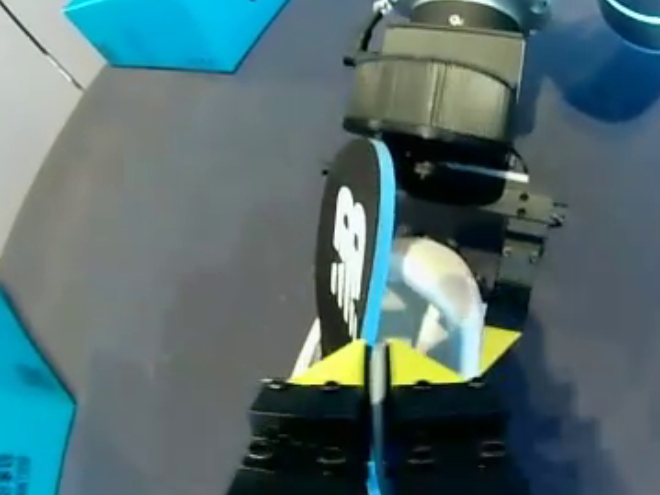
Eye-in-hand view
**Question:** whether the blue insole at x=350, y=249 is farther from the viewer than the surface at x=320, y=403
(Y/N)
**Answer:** Y.

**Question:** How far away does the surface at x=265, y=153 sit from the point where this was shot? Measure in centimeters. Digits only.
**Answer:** 34.9

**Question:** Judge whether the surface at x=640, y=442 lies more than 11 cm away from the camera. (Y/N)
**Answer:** Y.

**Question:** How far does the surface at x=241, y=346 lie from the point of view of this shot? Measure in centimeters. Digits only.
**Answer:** 29.5

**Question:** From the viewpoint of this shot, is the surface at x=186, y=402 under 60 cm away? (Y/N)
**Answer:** Y.

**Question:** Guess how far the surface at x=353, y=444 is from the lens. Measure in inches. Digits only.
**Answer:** 3.0

